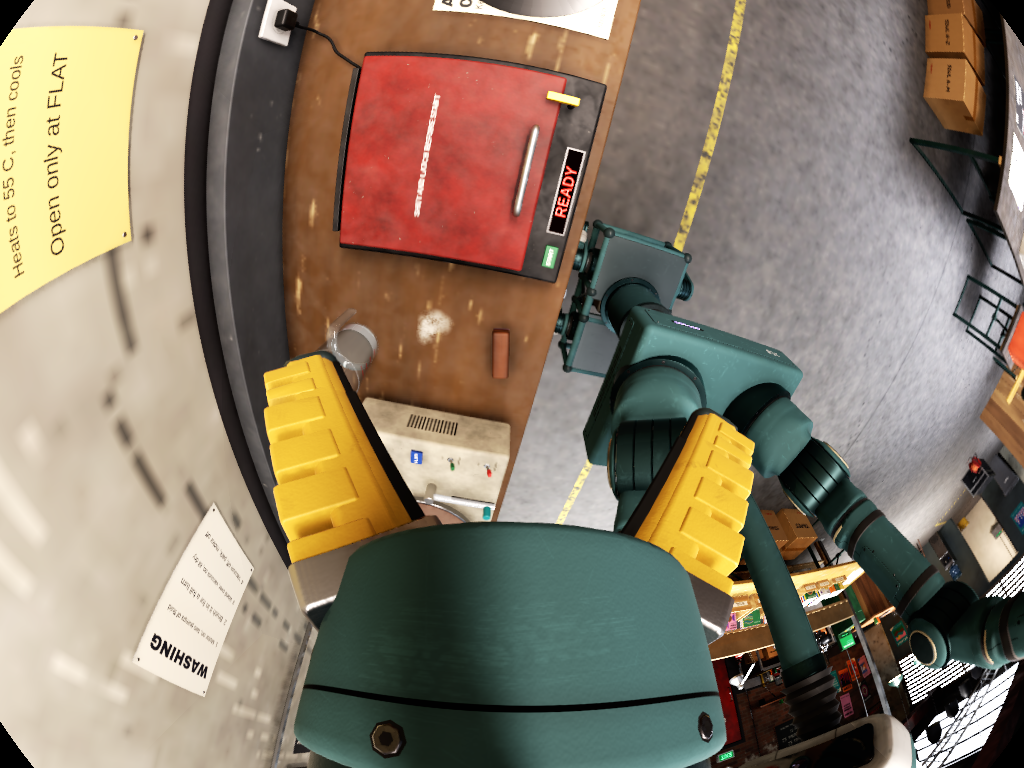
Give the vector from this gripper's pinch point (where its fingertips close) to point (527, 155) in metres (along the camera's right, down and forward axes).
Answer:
(0.021, -0.342, 0.347)

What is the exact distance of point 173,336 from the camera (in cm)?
42.8

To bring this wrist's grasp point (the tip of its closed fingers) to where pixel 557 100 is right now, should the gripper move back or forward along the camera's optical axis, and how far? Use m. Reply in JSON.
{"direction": "forward", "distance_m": 0.318}

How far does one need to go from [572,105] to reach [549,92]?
4.1 centimetres

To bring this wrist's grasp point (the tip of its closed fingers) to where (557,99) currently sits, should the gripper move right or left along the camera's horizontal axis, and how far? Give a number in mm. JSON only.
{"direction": "right", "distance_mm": 67}

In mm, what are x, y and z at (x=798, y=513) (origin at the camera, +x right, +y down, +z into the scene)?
(2594, 1173, 2499)

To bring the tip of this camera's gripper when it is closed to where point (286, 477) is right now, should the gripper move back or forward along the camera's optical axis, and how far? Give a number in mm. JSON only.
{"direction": "back", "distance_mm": 54}

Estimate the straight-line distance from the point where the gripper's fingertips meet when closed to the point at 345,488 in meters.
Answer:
0.064

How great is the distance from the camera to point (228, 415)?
632 millimetres

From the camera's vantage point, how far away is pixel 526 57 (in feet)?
1.519

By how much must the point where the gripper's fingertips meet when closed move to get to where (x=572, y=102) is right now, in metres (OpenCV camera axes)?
(0.089, -0.432, 0.318)

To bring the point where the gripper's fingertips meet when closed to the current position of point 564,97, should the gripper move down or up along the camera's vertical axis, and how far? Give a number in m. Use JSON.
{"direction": "up", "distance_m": 0.439}

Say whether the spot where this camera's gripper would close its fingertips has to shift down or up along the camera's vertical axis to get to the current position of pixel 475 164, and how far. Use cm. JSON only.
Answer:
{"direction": "up", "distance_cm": 35.4}

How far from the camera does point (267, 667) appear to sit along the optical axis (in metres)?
0.739

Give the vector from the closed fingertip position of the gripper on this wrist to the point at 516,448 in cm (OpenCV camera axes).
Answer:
(1.0, 15.4, 82.0)

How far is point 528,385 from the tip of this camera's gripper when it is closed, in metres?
0.715

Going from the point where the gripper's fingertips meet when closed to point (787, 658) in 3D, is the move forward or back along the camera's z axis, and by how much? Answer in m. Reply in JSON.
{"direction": "forward", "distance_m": 0.142}

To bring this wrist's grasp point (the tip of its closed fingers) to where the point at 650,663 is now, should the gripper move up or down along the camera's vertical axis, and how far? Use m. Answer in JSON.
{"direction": "down", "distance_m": 0.019}
